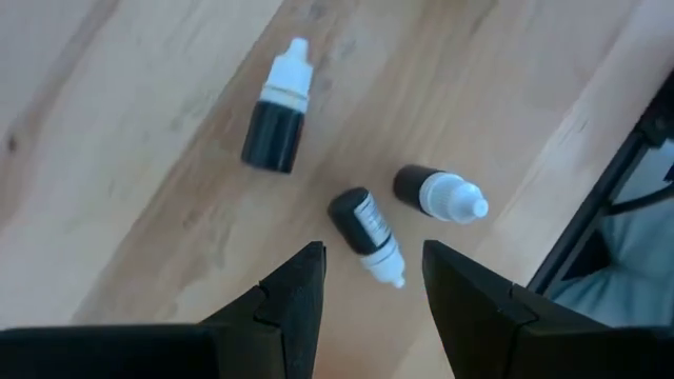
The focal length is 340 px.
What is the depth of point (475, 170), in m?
0.166
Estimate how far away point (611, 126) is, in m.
0.184
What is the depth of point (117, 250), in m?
0.129
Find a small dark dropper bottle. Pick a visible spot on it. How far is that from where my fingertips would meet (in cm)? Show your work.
Where the fingertips would meet: at (371, 252), depth ≈ 11.0 cm
Small dark dropper bottle: at (277, 120), depth ≈ 11.9 cm
Forward = object depth − fingertip depth = 11.9 − 11.0 = 0.9 cm
Right of the fingertips ≈ -3.2 cm
Down from the fingertips ≈ -4.4 cm
Straight-line distance = √(forward² + right² + down²) = √(0.9² + (-3.2)² + (-4.4)²) = 5.5 cm
